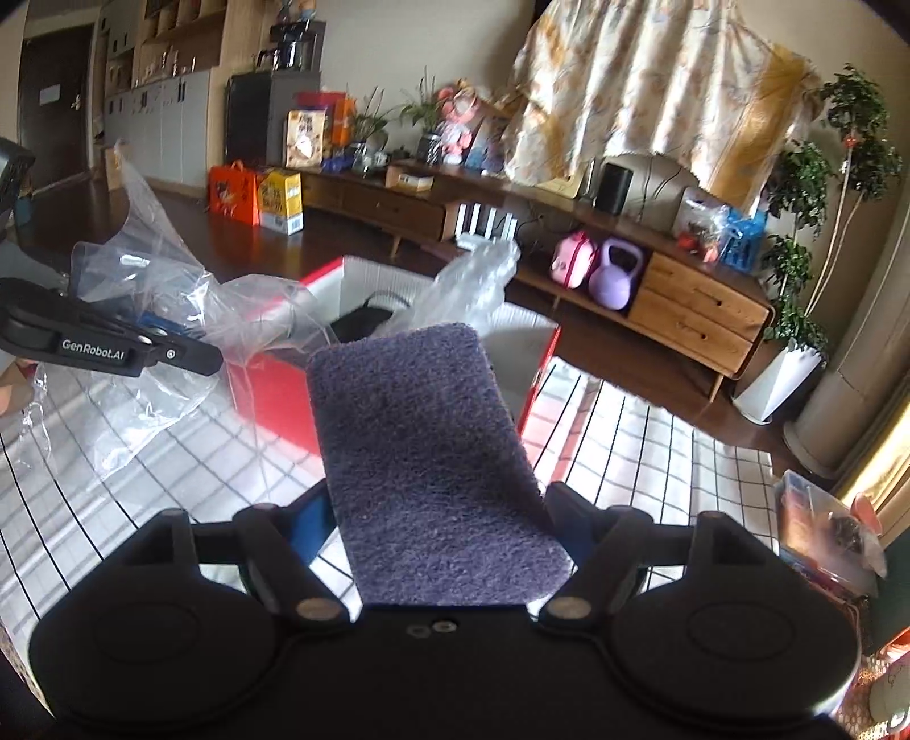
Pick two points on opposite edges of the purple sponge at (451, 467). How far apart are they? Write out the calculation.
Real size ≈ 5.8 cm
Edge pixels: (332, 504), (522, 446)
Size in the image = √((522 − 332)² + (504 − 446)²) = 199 px
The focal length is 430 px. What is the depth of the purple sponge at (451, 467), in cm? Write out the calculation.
Depth = focal length × real size ÷ size in the image = 430 × 5.8 ÷ 199 = 12.5 cm
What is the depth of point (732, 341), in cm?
131.2
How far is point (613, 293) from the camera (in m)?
1.498
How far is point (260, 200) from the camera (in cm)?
201.4
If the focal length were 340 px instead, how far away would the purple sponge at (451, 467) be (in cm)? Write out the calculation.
Depth = focal length × real size ÷ size in the image = 340 × 5.8 ÷ 199 = 9.9 cm
